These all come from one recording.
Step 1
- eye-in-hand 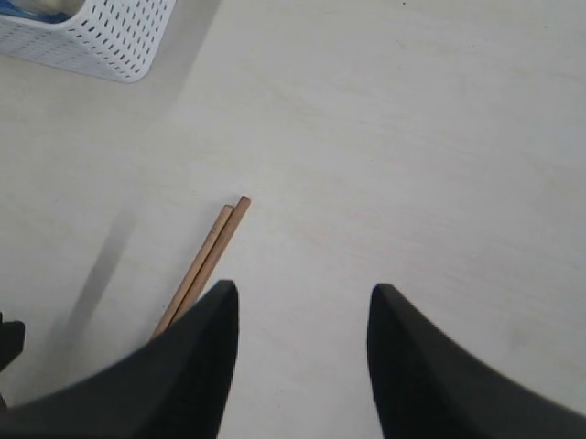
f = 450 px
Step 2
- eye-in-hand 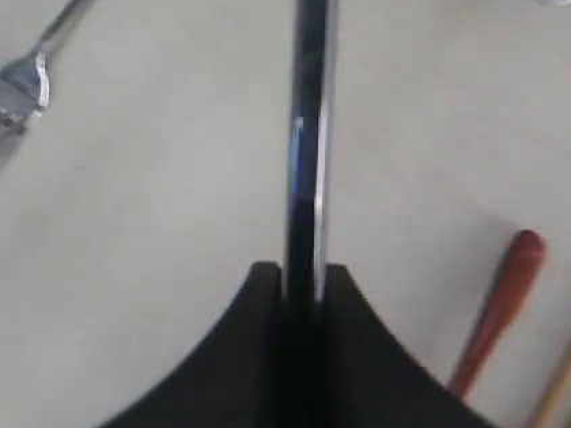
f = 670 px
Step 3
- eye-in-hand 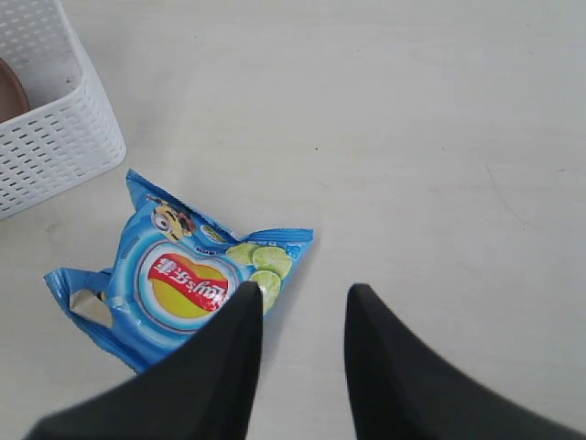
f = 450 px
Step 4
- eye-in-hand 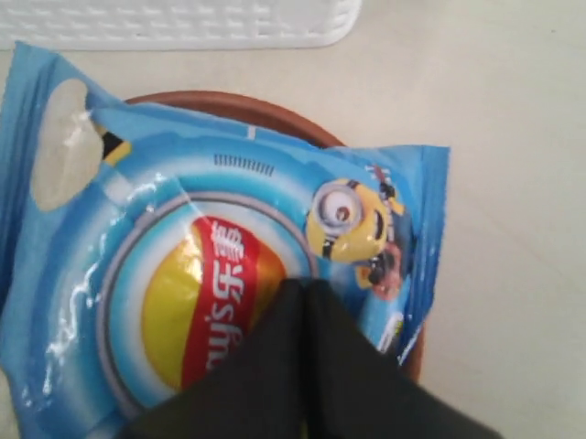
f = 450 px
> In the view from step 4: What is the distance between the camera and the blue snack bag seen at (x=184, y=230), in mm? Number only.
105
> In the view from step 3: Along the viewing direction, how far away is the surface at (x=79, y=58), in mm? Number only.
286
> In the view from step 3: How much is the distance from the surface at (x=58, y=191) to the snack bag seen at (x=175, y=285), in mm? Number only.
163
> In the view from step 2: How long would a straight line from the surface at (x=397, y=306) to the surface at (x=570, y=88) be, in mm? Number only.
144
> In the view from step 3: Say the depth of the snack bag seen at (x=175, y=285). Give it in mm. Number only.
238
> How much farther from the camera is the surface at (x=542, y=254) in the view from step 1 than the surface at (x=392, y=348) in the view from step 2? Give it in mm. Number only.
191
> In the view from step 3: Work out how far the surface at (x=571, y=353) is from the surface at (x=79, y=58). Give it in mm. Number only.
356
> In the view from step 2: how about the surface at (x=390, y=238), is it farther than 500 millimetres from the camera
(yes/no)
No.
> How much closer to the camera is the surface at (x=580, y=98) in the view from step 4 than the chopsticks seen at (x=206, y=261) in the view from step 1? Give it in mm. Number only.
135
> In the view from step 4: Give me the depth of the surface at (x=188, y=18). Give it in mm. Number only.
167
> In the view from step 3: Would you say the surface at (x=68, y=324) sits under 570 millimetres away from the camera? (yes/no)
Yes.
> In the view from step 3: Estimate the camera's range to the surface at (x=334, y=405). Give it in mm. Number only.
275
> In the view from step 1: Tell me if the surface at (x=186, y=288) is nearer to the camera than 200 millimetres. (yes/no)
No.
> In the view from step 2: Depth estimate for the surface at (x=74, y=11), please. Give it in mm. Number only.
313
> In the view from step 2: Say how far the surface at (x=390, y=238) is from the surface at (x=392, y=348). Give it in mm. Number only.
225
